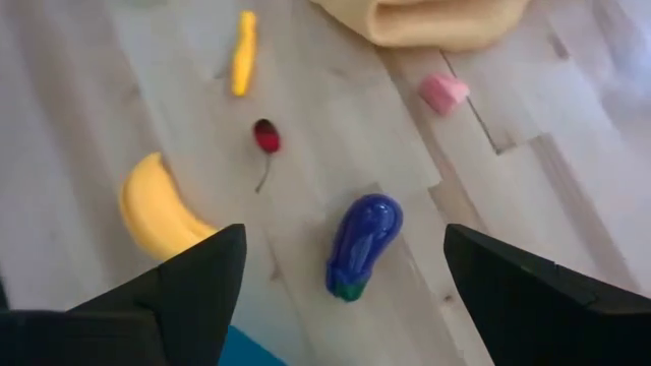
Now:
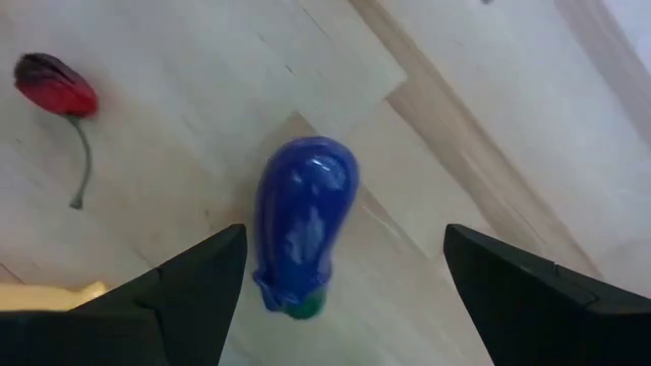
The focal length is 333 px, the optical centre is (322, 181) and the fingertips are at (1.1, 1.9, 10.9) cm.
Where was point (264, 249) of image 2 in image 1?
[339, 247]
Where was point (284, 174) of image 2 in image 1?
[363, 208]
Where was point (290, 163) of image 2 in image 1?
[368, 203]
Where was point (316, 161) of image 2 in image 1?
[382, 206]
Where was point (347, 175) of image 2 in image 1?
[396, 219]
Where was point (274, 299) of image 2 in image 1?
[331, 277]
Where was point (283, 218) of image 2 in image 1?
[356, 232]
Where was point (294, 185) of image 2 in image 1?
[366, 216]
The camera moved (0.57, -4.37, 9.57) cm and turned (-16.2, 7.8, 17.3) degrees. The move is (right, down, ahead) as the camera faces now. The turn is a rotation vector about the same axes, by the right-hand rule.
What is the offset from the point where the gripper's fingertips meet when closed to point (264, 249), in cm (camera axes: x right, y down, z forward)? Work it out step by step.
Match in image 1: (339, 247)
Lens distortion: small
With the camera's turn undone = (339, 247) rotated by (16.2, -7.8, -17.3) degrees = (299, 152)
Parallax in y = 152 - 249 = -97 px
Pixels from centre = 152 - 181 = -29 px
Depth = (focal length * move down - pixels from centre * move ahead) / parallax = (333 * (-4.37) - (-29) * 9.57) / (-97) = (-1455.21 - (-277.53)) / (-97) = -1177.68 / (-97) = 12.1 cm
Right of the camera = (x - centre x) * depth / focal length = (264 - 322) * 12.1 / 333 = -2.1 cm
Down from the camera = (y - centre y) * depth / focal length = (249 - 181) * 12.1 / 333 = 2.5 cm
Offset = (right, down, depth) - fingertips = (-2.1, 2.5, 12.1) - (1.1, 1.9, 10.9) = (-3.2, 0.6, 1.2) cm
Between the fingers? maybe
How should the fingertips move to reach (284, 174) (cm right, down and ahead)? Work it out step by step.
Match in image 1: (363, 208)
Lens distortion: small
With the camera's turn undone = (363, 208) rotated by (16.2, -7.8, -17.3) degrees = (310, 107)
Parallax in y = 107 - 174 = -67 px
Pixels from centre = 107 - 181 = -74 px
Depth = (focal length * move down - pixels from centre * move ahead) / parallax = (333 * (-4.37) - (-74) * 9.57) / (-67) = (-1455.21 - (-708.18)) / (-67) = -747.03 / (-67) = 11.1 cm
Right of the camera = (x - centre x) * depth / focal length = (284 - 322) * 11.1 / 333 = -1.3 cm
Down from the camera = (y - centre y) * depth / focal length = (174 - 181) * 11.1 / 333 = -0.2 cm
Offset = (right, down, depth) - fingertips = (-1.3, -0.2, 11.1) - (1.1, 1.9, 10.9) = (-2.4, -2.1, 0.2) cm
Between the fingers? no
